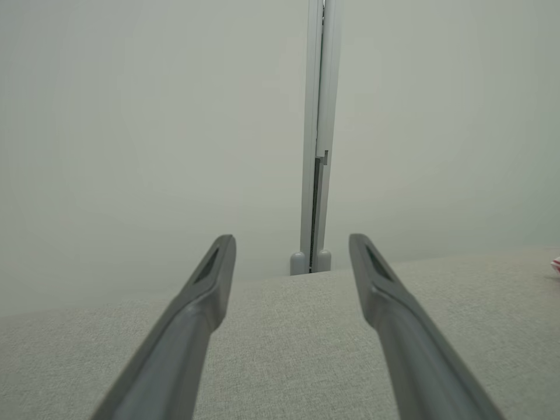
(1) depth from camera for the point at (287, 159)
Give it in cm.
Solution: It's 65.5 cm away.
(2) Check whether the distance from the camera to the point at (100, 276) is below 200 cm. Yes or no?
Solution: Yes
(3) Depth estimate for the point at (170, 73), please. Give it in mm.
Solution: That's 558 mm.
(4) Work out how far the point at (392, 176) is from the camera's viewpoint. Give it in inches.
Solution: It's roughly 28.3 in from the lens.
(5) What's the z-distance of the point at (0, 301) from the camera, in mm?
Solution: Its depth is about 628 mm.
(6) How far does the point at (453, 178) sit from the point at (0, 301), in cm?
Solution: Approximately 113.4 cm.
